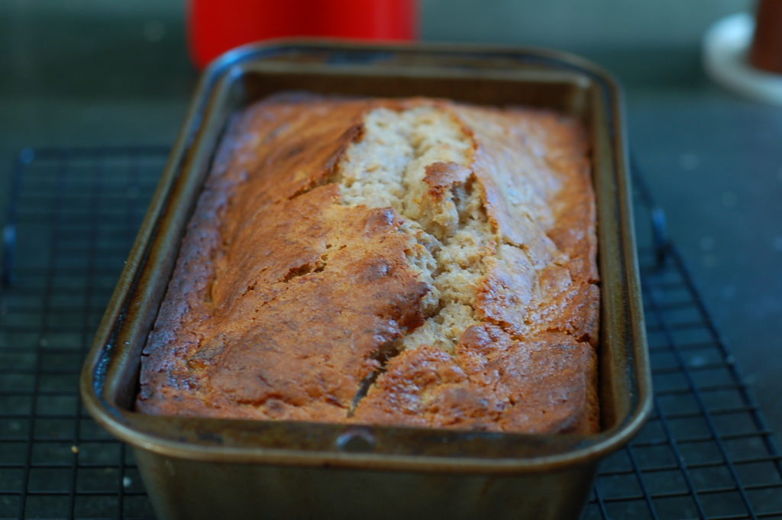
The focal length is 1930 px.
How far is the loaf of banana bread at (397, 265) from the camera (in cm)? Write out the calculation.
Endpoints: (159, 308), (601, 308)
True size ≈ 11.0 cm
Apparent size = 601 − 159 = 442 px
Depth = focal length × true size ÷ apparent size = 1930 × 11.0 ÷ 442 = 48.0 cm
